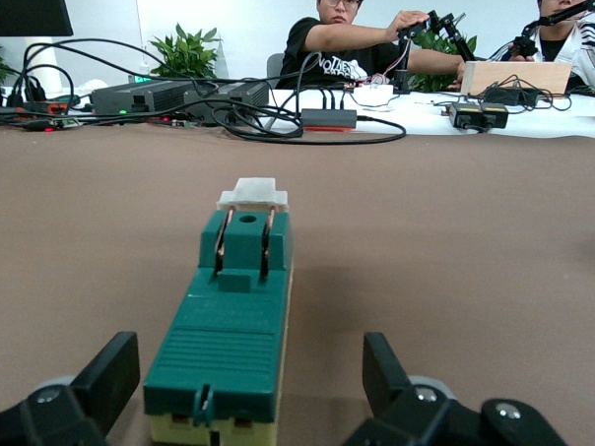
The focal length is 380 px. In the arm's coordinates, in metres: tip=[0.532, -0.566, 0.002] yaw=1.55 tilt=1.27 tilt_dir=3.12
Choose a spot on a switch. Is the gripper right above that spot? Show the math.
Switch: pixel (228, 324)
Where the gripper would land: (258, 358)
Error right in the picture ≈ -0.011 m
Error up in the picture ≈ -0.007 m, ignoring height (the point only appears above the landing spot because of the viewpoint)
Picture right, in the arm's axes = (cos(yaw), sin(yaw)) = (cos(1.55), sin(1.55)) = (0.021, 1.000)
Picture up, in the arm's axes = (-sin(yaw), cos(yaw)) = (-1.000, 0.021)
Move = error right * picture right + error up * picture up = -0.011 * (0.021, 1.000) + (-0.007) * (-1.000, 0.021) = (0.007, -0.011) m
Goal = tip + move = (0.532, -0.566) + (0.007, -0.011) = (0.539, -0.577) m
Length of the move = sqrt(0.007^2 + (-0.011)^2) = 0.013 m
Lined up (within 0.02 m)? 0.013 < 0.02, so yes
